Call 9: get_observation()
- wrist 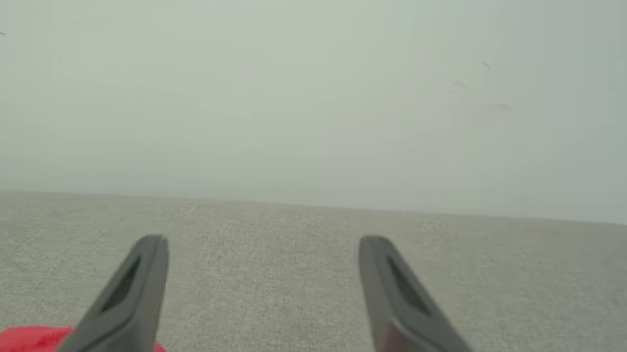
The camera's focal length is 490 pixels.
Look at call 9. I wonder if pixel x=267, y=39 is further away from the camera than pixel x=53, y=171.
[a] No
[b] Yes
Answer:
a
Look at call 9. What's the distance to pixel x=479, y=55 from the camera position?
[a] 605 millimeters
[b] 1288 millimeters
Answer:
a
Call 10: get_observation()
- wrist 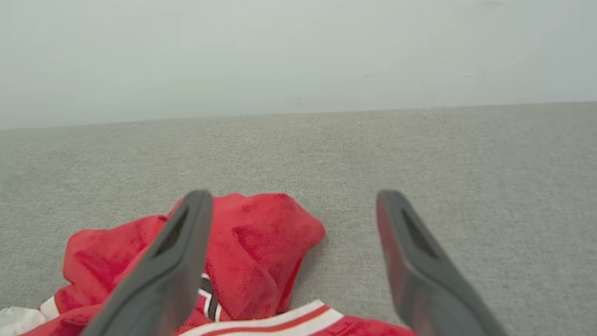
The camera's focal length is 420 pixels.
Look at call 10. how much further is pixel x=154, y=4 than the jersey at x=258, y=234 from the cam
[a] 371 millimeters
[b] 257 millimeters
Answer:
a
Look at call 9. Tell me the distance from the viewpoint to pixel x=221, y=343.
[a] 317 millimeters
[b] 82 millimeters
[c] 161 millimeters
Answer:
a
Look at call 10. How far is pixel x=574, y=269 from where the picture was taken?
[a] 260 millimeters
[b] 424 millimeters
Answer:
a
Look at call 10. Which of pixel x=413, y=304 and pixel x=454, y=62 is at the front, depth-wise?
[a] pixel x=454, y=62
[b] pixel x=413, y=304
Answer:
b
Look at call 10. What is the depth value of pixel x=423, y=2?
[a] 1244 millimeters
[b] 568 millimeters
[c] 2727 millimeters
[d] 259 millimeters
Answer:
b
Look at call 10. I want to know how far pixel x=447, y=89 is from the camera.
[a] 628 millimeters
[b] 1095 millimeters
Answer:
a
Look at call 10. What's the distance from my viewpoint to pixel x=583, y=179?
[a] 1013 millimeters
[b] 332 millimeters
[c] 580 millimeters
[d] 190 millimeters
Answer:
b
